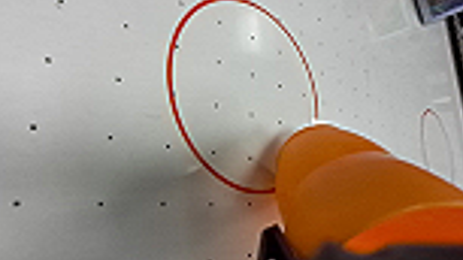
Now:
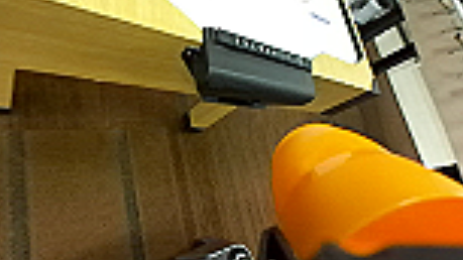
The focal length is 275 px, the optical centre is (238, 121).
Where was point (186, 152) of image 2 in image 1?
hidden
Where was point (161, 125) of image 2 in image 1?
hidden
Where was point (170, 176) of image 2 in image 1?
hidden
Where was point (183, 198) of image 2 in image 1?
hidden
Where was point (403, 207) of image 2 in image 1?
moved
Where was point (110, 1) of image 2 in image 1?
out of view
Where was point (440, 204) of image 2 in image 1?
moved
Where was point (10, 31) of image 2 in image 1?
out of view
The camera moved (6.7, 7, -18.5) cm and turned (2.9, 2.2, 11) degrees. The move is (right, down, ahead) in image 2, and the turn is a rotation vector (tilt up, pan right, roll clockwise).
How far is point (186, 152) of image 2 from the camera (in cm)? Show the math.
Same point in image 1: hidden, so can't triangulate
Depth ≈ 119.7 cm
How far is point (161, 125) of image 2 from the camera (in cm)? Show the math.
Same point in image 1: hidden, so can't triangulate
Depth ≈ 116.8 cm
